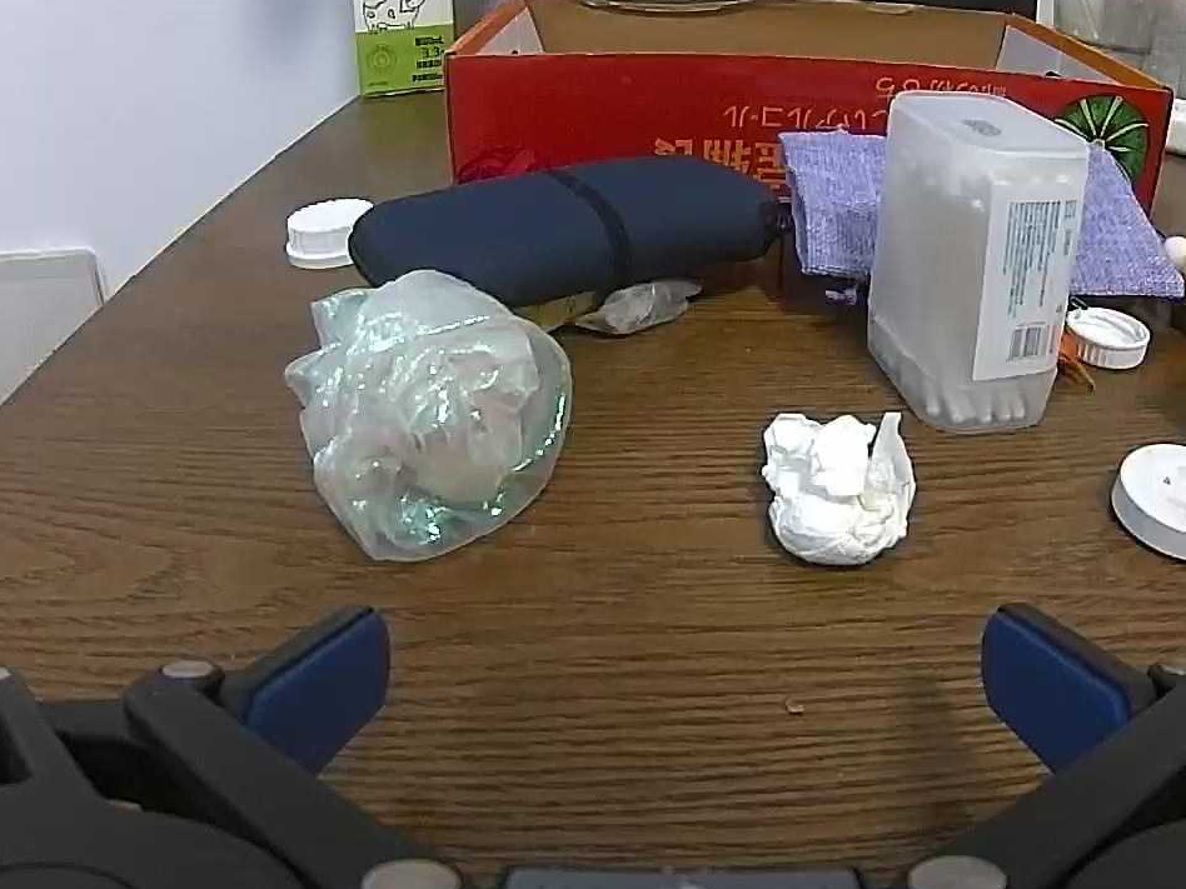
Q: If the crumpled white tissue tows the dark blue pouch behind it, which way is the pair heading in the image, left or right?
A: right
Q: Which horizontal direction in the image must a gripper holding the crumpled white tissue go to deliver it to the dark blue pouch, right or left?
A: left
